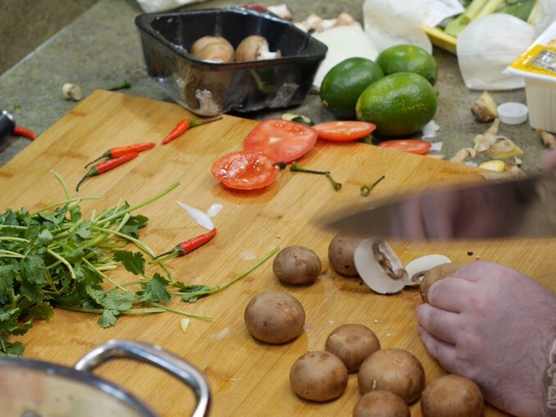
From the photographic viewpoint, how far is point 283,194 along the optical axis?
2040 mm

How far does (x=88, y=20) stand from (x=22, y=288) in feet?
5.60

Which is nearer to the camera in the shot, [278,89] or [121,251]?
[121,251]

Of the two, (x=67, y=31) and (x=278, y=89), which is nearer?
(x=278, y=89)

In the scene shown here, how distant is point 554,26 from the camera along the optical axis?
8.19 ft

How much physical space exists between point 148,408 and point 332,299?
3.01 ft

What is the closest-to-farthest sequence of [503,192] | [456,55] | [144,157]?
1. [503,192]
2. [144,157]
3. [456,55]

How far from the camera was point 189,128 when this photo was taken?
229 centimetres

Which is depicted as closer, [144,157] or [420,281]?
[420,281]

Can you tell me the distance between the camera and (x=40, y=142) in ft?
7.40

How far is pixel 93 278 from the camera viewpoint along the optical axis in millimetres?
1734

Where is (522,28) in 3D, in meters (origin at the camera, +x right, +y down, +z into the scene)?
(0.77, -0.57, 2.60)

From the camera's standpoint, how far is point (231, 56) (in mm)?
2384

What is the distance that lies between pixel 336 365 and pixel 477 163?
100 centimetres

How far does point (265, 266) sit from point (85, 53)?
1418 millimetres

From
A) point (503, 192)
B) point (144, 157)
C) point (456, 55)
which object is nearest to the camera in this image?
point (503, 192)

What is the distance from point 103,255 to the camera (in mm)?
1856

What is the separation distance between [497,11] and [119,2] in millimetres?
1436

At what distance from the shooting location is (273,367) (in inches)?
61.8

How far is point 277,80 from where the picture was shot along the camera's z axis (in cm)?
237

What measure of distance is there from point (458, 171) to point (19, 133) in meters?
1.30

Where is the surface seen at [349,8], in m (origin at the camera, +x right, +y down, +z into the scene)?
(0.27, -0.76, 3.10)

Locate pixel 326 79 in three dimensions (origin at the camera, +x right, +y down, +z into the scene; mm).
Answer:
(144, -383, 2419)
